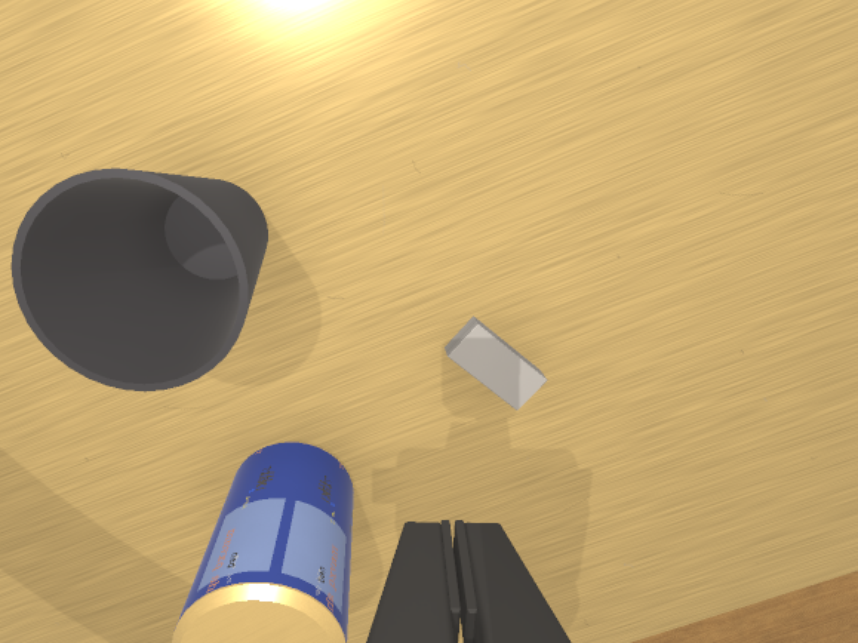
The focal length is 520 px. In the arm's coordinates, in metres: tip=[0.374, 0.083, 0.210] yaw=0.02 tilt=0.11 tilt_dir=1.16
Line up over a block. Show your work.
Block: at (495, 363)
Where the gripper would land: (395, 257)
Error right in the picture ~ 0.055 m
Error up in the picture ~ -0.057 m
Picture right, in the arm's axes = (cos(yaw), sin(yaw)) = (cos(0.02), sin(0.02)) = (1.000, 0.020)
Picture up, in the arm's axes = (-sin(yaw), cos(yaw)) = (-0.020, 1.000)
Move = error right * picture right + error up * picture up = 0.055 * (1.000, 0.020) + (-0.057) * (-0.020, 1.000) = (0.056, -0.056) m
Goal = tip + move = (0.374, 0.083) + (0.056, -0.056) = (0.430, 0.027) m
Length of the move = sqrt(0.056**2 + (-0.056)**2) = 0.079 m
Lined up before moving (within 0.02 m)? 0.079 >= 0.02, so no
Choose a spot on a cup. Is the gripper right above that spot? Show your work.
Cup: at (140, 274)
Where the gripper would land: (395, 257)
Error right in the picture ~ -0.122 m
Error up in the picture ~ 0.001 m
Picture right, in the arm's axes = (cos(yaw), sin(yaw)) = (cos(0.02), sin(0.02)) = (1.000, 0.020)
Picture up, in the arm's axes = (-sin(yaw), cos(yaw)) = (-0.020, 1.000)
Move = error right * picture right + error up * picture up = -0.122 * (1.000, 0.020) + 0.001 * (-0.020, 1.000) = (-0.122, -0.001) m
Goal = tip + move = (0.374, 0.083) + (-0.122, -0.001) = (0.252, 0.082) m
Length of the move = sqrt((-0.122)**2 + (-0.001)**2) = 0.122 m
Lined up (within 0.02 m)? 0.122 >= 0.02, so no
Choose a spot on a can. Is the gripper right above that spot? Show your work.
Can: at (276, 554)
Where the gripper would land: (395, 257)
Error right in the picture ~ -0.056 m
Error up in the picture ~ -0.111 m
Picture right, in the arm's axes = (cos(yaw), sin(yaw)) = (cos(0.02), sin(0.02)) = (1.000, 0.020)
Picture up, in the arm's axes = (-sin(yaw), cos(yaw)) = (-0.020, 1.000)
Move = error right * picture right + error up * picture up = -0.056 * (1.000, 0.020) + (-0.111) * (-0.020, 1.000) = (-0.054, -0.112) m
Goal = tip + move = (0.374, 0.083) + (-0.054, -0.112) = (0.320, -0.029) m
Length of the move = sqrt((-0.054)**2 + (-0.112)**2) = 0.124 m
Lined up (within 0.02 m)? 0.124 >= 0.02, so no
